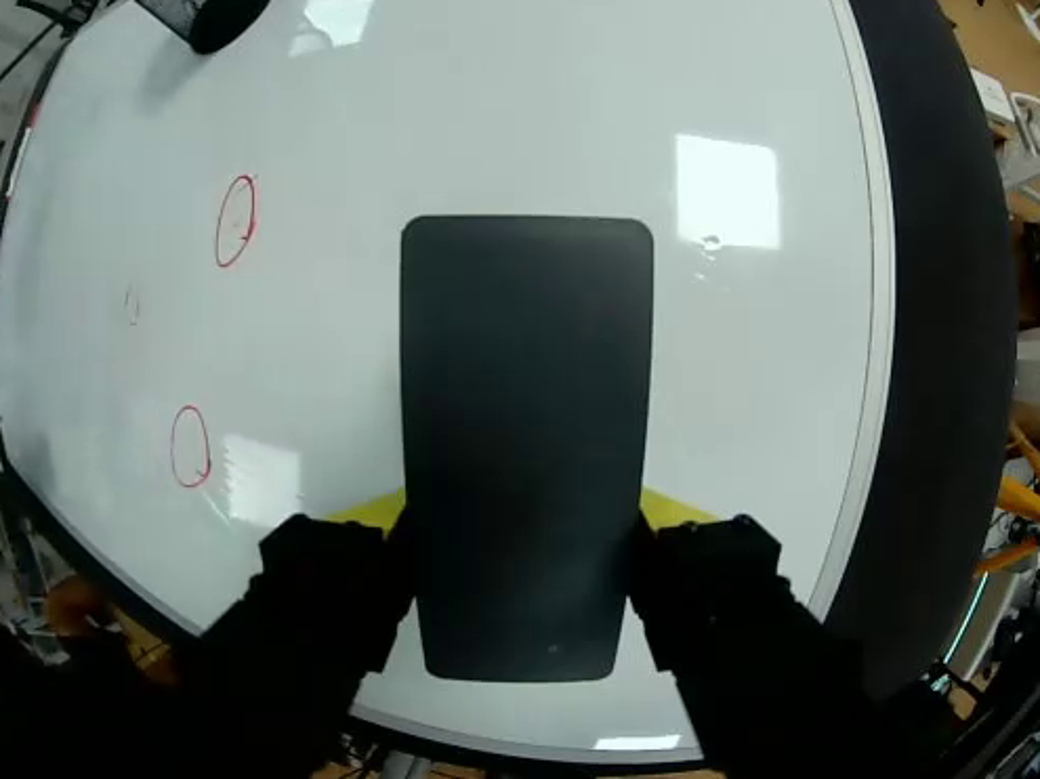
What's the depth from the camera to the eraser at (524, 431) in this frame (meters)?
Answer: 0.083 m
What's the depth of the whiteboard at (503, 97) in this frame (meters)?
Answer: 0.189 m
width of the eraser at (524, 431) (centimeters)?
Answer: 4.8 cm
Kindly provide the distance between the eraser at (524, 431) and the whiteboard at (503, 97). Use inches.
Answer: 6.5 in
